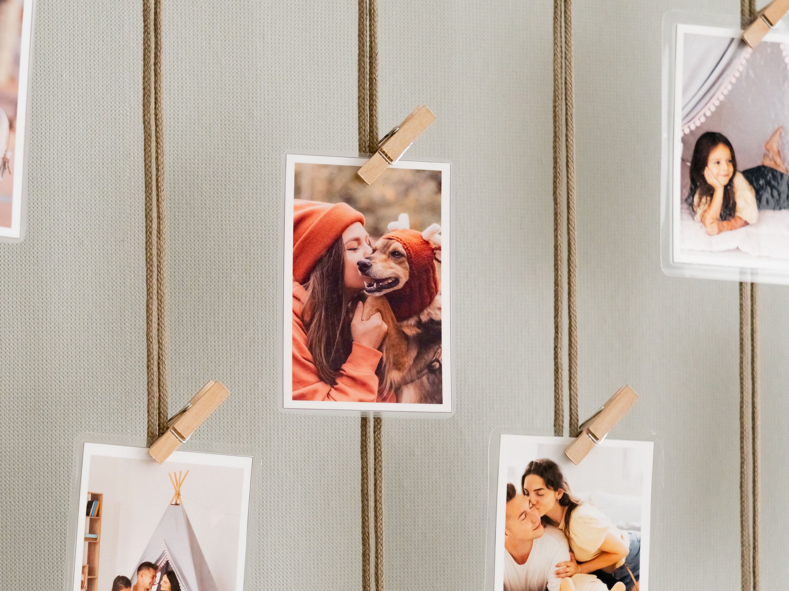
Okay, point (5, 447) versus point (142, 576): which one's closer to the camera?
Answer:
The nearer one is point (142, 576).
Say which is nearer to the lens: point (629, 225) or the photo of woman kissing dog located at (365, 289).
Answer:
The photo of woman kissing dog located at (365, 289) is closest.
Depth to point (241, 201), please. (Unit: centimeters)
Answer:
122.7 centimetres, roughly.
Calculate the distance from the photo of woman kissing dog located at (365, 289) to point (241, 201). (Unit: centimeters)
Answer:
About 22.1 centimetres apart.
